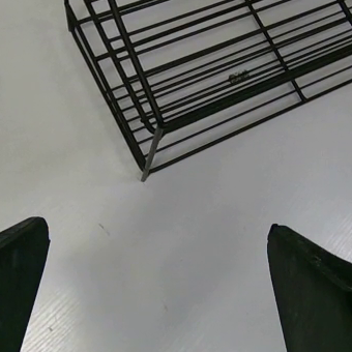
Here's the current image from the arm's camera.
The left/right gap between the gripper fingers and the rack @ column 255, row 26 measures 4.2 in to the right.
In the pointing direction, the distance still to close between the jaws and the rack @ column 255, row 26 is 15.5 in.
